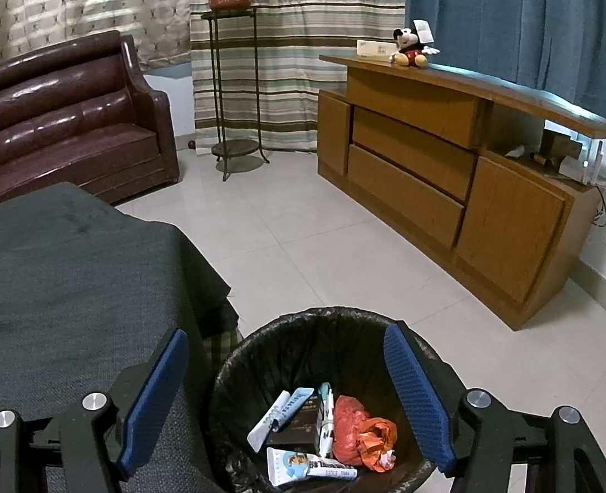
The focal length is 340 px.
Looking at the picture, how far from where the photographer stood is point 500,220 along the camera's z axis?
2.985ft

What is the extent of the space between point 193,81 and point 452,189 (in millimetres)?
1821

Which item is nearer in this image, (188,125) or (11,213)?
(11,213)

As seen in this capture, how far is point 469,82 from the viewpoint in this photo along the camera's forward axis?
88.6 centimetres

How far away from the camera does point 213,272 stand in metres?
0.416

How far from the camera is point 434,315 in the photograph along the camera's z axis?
41.00 inches

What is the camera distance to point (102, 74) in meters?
1.692

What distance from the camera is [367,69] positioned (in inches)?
45.42

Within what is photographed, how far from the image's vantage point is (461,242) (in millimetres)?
1091

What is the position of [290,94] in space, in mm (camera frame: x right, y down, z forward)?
(-68, -940, 1974)

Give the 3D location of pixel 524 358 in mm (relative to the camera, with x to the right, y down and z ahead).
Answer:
(693, 345, 861)

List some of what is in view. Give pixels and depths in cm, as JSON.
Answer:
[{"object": "glossy brown sofa", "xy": [19, 132], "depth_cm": 141.5}, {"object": "pale tiled floor", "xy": [336, 238], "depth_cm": 141.0}, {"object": "wooden cabinet", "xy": [447, 171], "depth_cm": 105.8}, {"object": "dark flat box", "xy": [296, 428], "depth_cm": 35.1}, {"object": "thin metal stand", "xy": [236, 149], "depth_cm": 191.7}, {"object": "crumpled orange-red plastic bag", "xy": [353, 431], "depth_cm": 33.3}]

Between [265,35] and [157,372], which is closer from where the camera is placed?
[157,372]

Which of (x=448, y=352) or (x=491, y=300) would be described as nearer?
(x=448, y=352)

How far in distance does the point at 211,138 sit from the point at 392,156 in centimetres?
137.1

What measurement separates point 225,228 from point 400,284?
783 millimetres

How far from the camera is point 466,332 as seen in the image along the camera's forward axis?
97.1cm

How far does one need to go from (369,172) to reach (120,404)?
4.855 ft
